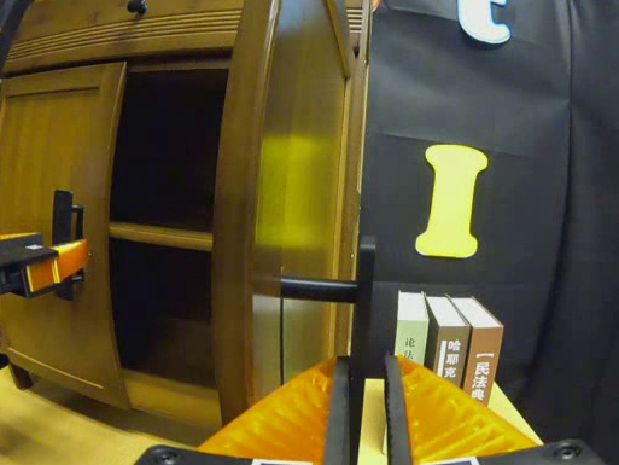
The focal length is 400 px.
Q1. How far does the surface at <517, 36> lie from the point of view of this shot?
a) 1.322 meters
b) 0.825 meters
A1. b

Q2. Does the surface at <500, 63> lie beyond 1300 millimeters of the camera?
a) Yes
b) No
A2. b

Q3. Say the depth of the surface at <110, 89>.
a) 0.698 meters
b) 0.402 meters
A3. b

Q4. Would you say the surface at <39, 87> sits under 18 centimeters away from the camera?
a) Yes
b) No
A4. b

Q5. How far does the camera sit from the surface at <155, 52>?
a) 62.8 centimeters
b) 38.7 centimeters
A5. b

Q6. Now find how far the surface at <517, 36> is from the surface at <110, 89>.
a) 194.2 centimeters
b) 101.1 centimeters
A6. b

